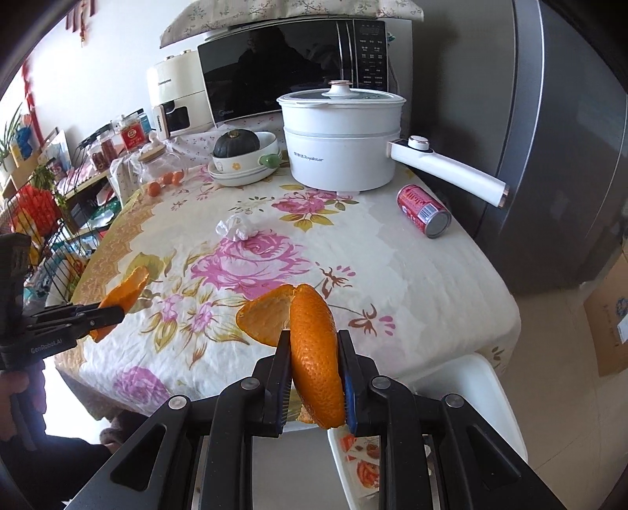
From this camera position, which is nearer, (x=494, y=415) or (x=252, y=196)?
(x=494, y=415)

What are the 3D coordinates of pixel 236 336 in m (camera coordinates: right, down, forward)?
(-0.089, 0.067, 0.255)

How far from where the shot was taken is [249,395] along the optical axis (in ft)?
0.23

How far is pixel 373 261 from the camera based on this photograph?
12.29 inches

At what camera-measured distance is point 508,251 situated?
406 mm

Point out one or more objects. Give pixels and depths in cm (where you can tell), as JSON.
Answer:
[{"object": "wider curled orange peel", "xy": [314, 345], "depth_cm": 9.6}, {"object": "white bin", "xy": [471, 392], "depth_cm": 26.9}, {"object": "fridge", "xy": [569, 137]}]

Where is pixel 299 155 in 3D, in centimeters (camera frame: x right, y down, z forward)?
(-2.9, -21.3, 38.7)

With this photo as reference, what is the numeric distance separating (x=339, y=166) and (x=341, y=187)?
0.04 m

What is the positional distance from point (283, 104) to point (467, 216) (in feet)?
1.56

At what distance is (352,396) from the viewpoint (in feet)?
0.24

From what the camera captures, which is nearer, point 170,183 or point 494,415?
point 494,415

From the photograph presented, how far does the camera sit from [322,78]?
43.3 cm

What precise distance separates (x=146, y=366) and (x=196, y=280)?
0.14m

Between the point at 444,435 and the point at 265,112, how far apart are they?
2.183ft

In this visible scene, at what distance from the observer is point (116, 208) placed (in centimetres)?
68.3

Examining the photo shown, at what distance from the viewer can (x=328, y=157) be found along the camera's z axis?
361 millimetres

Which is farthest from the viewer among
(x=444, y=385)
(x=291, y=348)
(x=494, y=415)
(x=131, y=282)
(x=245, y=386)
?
(x=444, y=385)

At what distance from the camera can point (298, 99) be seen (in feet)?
1.01
